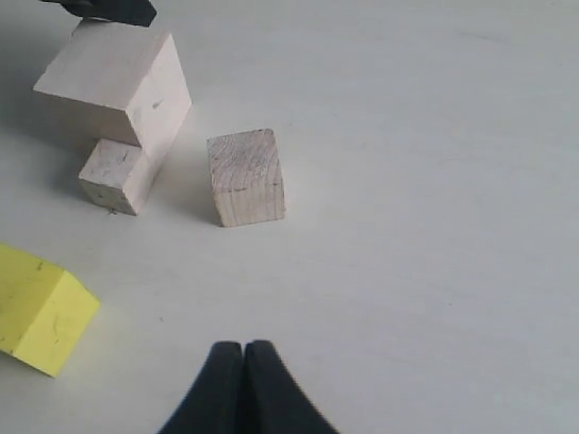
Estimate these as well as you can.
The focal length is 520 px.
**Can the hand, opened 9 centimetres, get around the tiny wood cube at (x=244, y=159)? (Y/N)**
Y

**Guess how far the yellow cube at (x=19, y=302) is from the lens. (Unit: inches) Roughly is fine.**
13 inches

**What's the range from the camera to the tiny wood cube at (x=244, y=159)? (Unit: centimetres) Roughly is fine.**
37 centimetres

